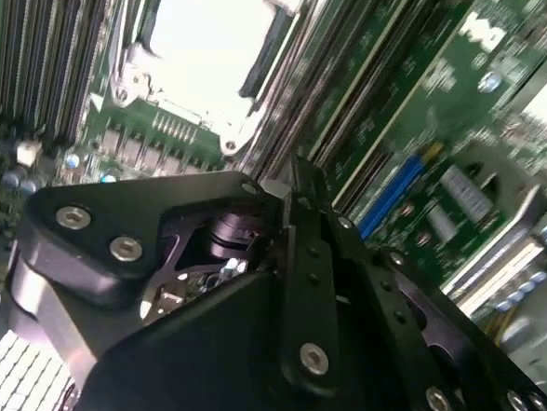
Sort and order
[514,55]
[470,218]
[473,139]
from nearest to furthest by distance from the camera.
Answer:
1. [470,218]
2. [514,55]
3. [473,139]

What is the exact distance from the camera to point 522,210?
122mm

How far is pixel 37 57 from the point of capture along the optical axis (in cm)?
16.1

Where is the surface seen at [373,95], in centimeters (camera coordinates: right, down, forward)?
(4.6, -5.0, 16.7)

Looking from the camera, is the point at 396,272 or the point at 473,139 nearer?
the point at 396,272

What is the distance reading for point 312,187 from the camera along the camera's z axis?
0.473 ft

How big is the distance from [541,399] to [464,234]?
0.06 metres

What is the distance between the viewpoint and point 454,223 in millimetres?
143

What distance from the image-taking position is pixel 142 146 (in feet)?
0.61

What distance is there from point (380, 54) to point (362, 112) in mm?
26

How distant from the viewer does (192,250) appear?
4.31 inches

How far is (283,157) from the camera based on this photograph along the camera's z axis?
7.33 inches

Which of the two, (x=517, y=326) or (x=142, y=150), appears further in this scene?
(x=517, y=326)

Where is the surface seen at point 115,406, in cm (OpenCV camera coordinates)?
(-2.2, 2.8, 5.1)

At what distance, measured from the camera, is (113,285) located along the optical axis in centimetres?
6.8

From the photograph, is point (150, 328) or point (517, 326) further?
point (517, 326)

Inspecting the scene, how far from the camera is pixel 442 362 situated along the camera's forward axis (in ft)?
0.34

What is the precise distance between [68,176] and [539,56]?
236 millimetres

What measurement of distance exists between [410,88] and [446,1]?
0.04 m

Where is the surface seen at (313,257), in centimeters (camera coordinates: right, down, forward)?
(1.0, 1.3, 9.6)

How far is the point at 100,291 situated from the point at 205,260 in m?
0.04

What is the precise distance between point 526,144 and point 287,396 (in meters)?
0.18

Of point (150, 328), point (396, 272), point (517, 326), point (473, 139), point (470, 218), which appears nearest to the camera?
point (150, 328)
